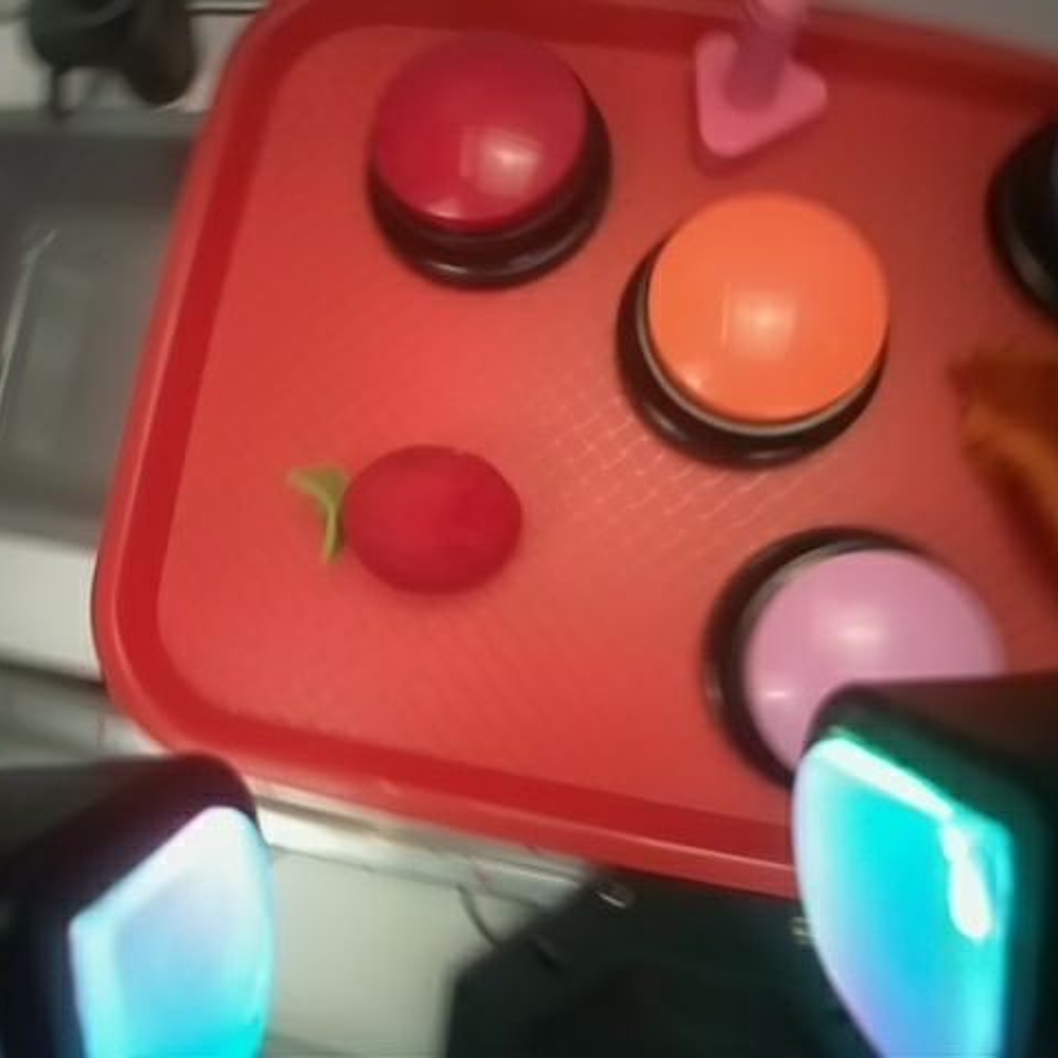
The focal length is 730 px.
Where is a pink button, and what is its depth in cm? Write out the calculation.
Position in the image: (481, 120)
Opposite edges: (375, 117), (582, 147)
Size in pixels = √((582 − 375)² + (147 − 117)²) = 209 px
True size ≈ 7.1 cm
Depth = focal length × true size ÷ size in pixels = 730 × 7.1 ÷ 209 = 24.8 cm
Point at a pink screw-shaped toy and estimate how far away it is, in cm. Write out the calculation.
Position in the image: (757, 93)
Opposite edges: (697, 85), (821, 80)
Size in pixels = √((821 − 697)² + (85 − 80)²) = 124 px
True size ≈ 4.3 cm
Depth = focal length × true size ÷ size in pixels = 730 × 4.3 ÷ 124 = 25.3 cm
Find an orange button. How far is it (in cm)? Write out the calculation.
Position in the image: (765, 298)
Opposite edges: (649, 309), (887, 309)
Size in pixels = 887 − 649 = 238 px
True size ≈ 7.2 cm
Depth = focal length × true size ÷ size in pixels = 730 × 7.2 ÷ 238 = 22.1 cm
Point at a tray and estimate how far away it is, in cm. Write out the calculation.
Position in the image: (525, 710)
Opposite edges: (152, 329), (984, 487)
Size in pixels = √((984 − 152)² + (487 − 329)²) = 847 px
True size ≈ 29.4 cm
Depth = focal length × true size ÷ size in pixels = 730 × 29.4 ÷ 847 = 25.3 cm
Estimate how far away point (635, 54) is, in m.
0.262
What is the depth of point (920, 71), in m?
0.246
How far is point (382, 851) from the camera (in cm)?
25.1
